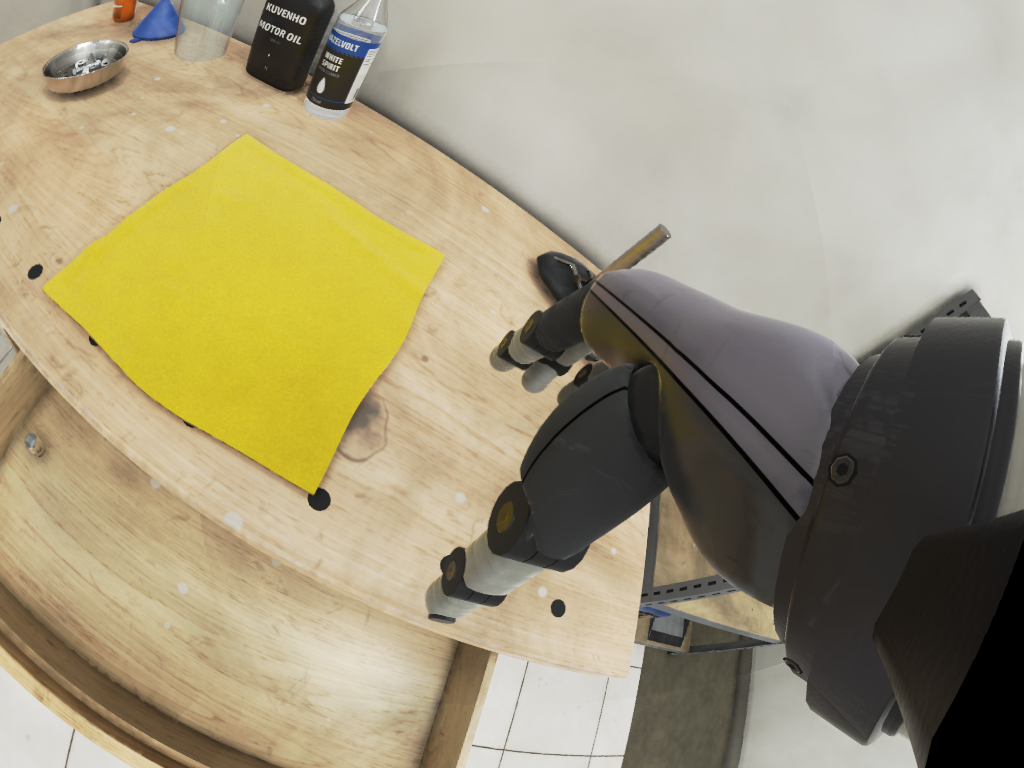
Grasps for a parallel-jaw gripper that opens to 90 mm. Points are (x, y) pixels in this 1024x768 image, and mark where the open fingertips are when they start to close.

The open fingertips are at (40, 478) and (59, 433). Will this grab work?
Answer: No

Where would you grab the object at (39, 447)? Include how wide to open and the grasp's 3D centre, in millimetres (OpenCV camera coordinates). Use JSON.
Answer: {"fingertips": [[30, 462], [46, 433]], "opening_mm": 39, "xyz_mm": [-513, 69, 222]}

